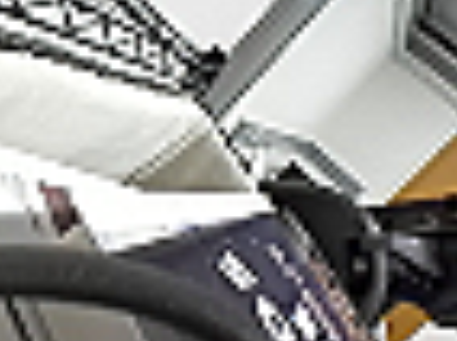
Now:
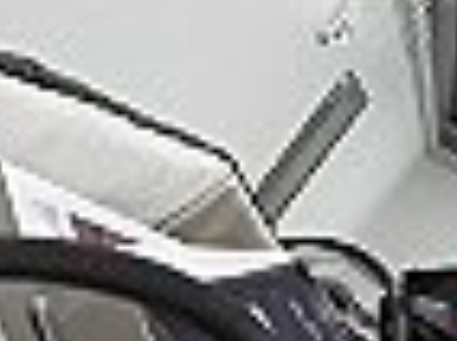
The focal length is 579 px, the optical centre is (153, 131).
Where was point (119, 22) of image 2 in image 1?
out of view
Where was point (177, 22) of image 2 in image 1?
out of view
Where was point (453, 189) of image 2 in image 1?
[411, 91]
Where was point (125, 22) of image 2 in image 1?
out of view
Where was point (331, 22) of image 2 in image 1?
out of view
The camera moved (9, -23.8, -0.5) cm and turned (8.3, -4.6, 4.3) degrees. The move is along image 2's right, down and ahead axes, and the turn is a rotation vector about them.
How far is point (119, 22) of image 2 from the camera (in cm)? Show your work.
In image 1: out of view, so can't triangulate
Depth by eye ~ 83.9 cm
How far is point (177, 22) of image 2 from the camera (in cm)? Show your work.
In image 1: out of view, so can't triangulate
Depth by eye ~ 94.4 cm
